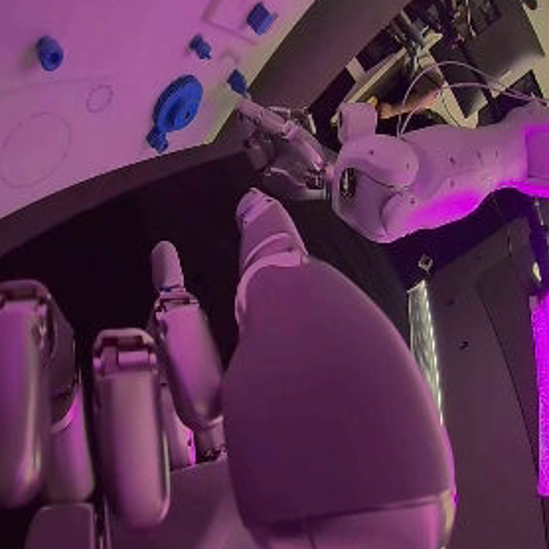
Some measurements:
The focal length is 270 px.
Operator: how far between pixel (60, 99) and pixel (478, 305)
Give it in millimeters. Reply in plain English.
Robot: distance from pixel (60, 99) to pixel (478, 305) is roughly 2245 millimeters
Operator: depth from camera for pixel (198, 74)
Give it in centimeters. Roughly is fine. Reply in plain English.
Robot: Seen from the camera, pixel (198, 74) lies at a depth of 25 centimeters.
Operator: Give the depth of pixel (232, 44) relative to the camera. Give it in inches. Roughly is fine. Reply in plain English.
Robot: Pixel (232, 44) is at a depth of 10 inches.
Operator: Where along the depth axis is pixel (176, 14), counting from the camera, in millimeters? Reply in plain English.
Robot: The depth of pixel (176, 14) is 168 millimeters.
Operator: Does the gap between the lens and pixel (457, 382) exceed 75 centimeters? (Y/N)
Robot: Y
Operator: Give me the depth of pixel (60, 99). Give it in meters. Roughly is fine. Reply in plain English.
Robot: Pixel (60, 99) lies at roughly 0.14 meters from the camera.
